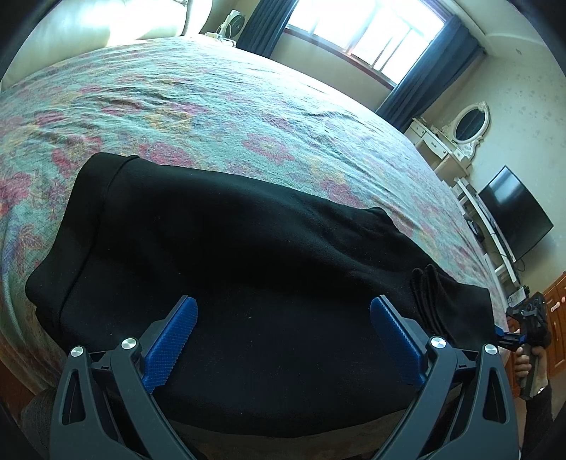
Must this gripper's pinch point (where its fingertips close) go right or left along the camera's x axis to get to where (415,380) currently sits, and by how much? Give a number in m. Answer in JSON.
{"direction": "right", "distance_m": 0.046}

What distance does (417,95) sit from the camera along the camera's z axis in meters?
2.146

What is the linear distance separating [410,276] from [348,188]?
0.161 meters

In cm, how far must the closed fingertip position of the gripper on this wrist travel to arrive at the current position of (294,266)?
2.2

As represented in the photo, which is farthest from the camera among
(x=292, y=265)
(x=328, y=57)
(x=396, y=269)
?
(x=328, y=57)

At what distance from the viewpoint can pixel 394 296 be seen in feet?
0.590

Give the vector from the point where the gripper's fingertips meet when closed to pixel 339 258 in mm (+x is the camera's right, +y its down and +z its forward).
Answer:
(44, -18, 34)

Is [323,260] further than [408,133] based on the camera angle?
No

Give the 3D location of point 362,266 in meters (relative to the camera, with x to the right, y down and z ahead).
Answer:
(0.071, 0.026, 0.184)

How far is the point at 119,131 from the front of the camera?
186mm

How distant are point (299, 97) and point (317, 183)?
0.484 meters

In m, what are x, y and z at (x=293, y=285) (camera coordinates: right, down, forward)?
(0.007, 0.033, 0.143)

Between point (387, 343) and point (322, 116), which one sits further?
point (322, 116)

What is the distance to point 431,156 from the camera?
2.065m

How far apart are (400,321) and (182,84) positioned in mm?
503

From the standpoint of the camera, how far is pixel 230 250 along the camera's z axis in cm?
13.1

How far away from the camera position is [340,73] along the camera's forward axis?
7.465ft

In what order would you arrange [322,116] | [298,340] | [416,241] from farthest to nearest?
[322,116] → [416,241] → [298,340]

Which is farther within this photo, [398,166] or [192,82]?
[398,166]

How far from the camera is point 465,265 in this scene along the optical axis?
0.427 metres

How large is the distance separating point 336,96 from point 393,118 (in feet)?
7.259

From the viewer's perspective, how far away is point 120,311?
0.091 meters

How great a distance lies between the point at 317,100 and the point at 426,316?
0.758 m

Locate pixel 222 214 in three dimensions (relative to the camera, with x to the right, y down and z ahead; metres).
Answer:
(-0.038, -0.014, 0.133)

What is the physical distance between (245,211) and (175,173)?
0.056m

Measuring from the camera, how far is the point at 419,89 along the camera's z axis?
207.7 centimetres

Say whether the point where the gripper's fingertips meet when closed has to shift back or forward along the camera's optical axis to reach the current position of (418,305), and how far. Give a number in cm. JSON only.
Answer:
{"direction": "forward", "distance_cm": 6.3}
